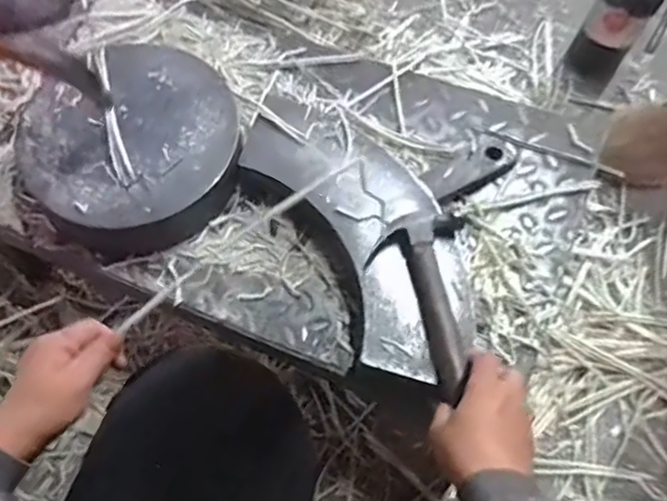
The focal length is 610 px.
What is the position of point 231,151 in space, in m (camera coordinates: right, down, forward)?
(-0.117, -0.110, 0.681)

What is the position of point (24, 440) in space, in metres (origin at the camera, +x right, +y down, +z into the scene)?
(-0.233, 0.143, 0.421)

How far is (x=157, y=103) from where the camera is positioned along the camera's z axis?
70.3cm

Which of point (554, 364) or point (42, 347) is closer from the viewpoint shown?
point (42, 347)

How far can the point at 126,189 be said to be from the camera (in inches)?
25.57

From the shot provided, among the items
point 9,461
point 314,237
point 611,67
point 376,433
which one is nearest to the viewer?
point 9,461

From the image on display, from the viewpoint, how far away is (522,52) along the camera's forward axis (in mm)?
1117

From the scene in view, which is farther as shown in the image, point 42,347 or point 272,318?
point 272,318

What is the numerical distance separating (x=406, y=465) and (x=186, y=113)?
20.41 inches

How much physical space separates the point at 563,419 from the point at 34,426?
66.7 cm

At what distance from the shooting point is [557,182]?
0.75m

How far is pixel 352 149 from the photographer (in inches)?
27.94

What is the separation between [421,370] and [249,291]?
20.8 cm

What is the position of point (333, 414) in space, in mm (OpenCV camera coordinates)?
(-2, 221, 799)

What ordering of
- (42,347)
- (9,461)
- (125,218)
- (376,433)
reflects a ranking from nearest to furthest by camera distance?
(9,461) < (42,347) < (125,218) < (376,433)

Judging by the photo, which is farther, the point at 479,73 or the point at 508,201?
the point at 479,73

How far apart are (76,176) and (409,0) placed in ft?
2.43

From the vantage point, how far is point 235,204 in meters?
0.71

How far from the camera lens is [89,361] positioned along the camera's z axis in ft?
1.56

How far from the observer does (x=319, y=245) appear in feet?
2.31

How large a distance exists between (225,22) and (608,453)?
2.500ft

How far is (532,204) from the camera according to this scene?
0.74 m

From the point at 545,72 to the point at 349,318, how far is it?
66.4 centimetres
